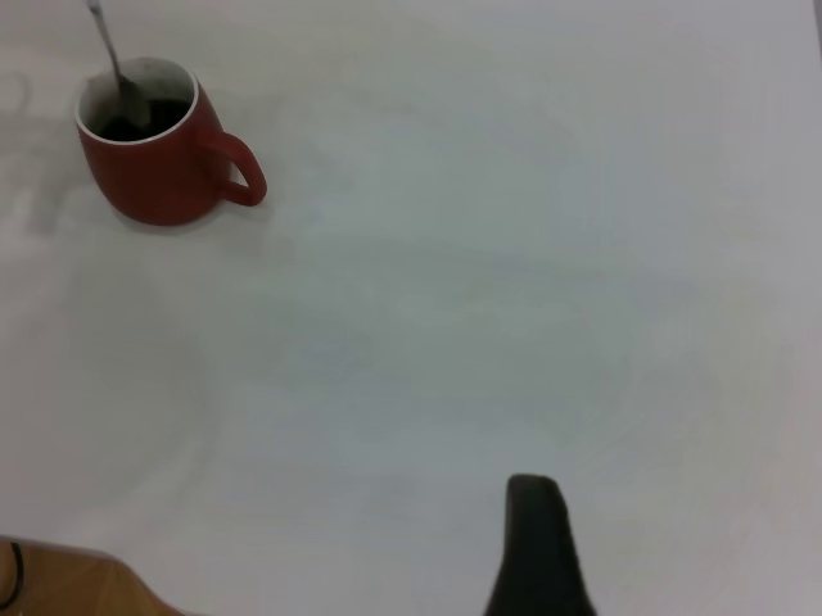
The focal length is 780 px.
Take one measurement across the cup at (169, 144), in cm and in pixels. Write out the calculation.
True size ≈ 9.5 cm
Endpoints: (104, 194), (213, 112)
Size in pixels = √((213 − 104)² + (194 − 112)²) = 136 px
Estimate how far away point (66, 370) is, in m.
0.509
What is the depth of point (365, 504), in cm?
46.7
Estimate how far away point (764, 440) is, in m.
0.490
